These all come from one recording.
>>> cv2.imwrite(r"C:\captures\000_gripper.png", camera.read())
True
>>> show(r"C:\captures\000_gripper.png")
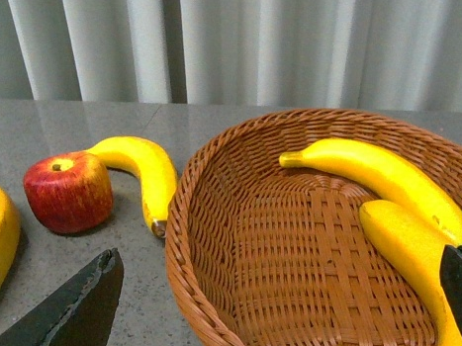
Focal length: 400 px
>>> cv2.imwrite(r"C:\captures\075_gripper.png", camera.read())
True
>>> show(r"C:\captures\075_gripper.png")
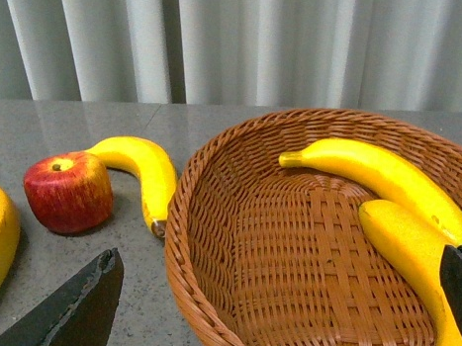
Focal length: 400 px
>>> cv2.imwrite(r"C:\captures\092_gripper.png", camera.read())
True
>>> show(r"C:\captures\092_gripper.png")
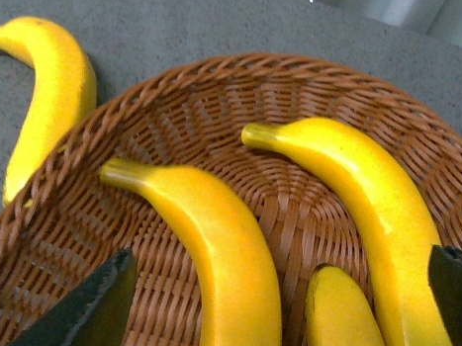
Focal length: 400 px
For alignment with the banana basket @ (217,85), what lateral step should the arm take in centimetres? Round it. left 2
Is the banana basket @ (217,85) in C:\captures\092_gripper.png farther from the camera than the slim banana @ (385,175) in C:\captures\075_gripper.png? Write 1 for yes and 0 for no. 0
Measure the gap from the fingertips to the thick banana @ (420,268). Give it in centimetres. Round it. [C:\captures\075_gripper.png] 20
